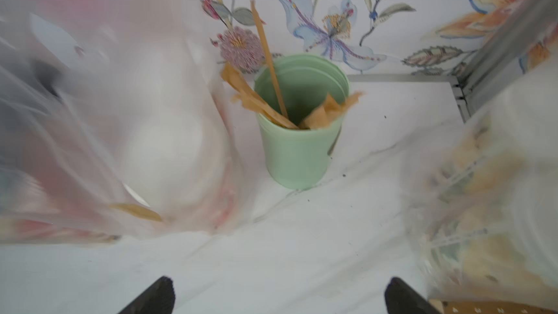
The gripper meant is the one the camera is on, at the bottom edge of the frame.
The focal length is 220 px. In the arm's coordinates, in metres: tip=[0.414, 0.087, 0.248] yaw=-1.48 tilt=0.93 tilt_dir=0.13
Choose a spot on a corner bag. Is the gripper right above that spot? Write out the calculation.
Corner bag: pixel (513, 199)
Spot straight below the gripper: (287, 287)
Gap right in the image ≈ 0.206 m
Gap up in the image ≈ 0.069 m
Image right, in the arm's axes = (cos(yaw), sin(yaw)) = (cos(-1.48), sin(-1.48)) = (0.091, -0.996)
Image up, in the arm's axes = (-sin(yaw), cos(yaw)) = (0.996, 0.091)
Move = gap right * image right + gap up * image up = 0.206 * (0.091, -0.996) + 0.069 * (0.996, 0.091) = (0.087, -0.199) m
New position = tip + move = (0.414, 0.087) + (0.087, -0.199) = (0.501, -0.112) m
Length of the move = sqrt(0.087^2 + (-0.199)^2) = 0.217 m
Lined up (within 0.02 m)? 0.217 >= 0.02, so no
